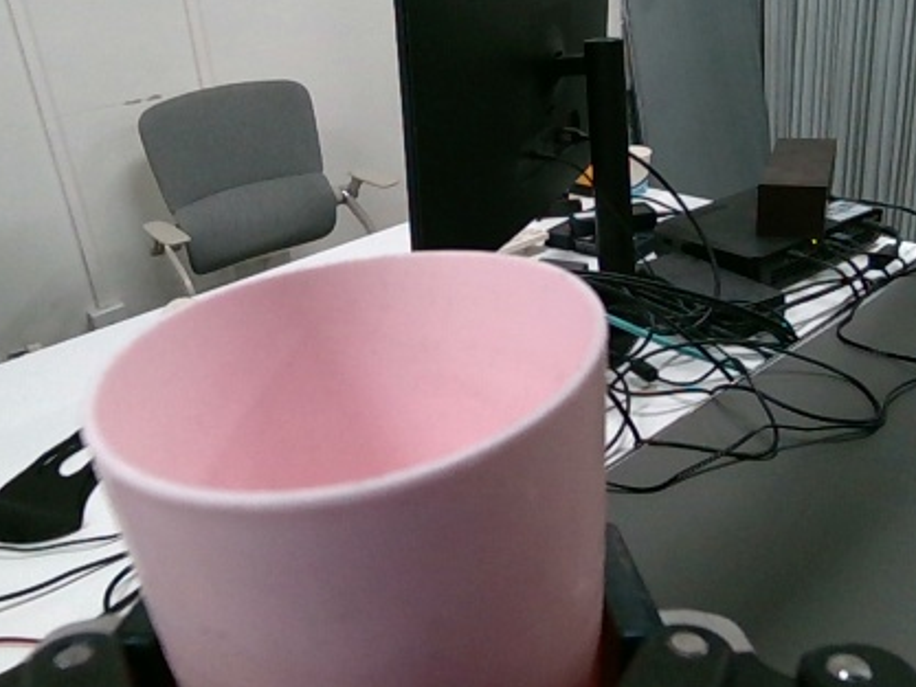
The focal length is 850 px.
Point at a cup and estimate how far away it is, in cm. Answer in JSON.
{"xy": [352, 448], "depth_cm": 15.4}
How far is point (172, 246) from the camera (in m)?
1.890
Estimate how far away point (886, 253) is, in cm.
106.8
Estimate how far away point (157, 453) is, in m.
0.121
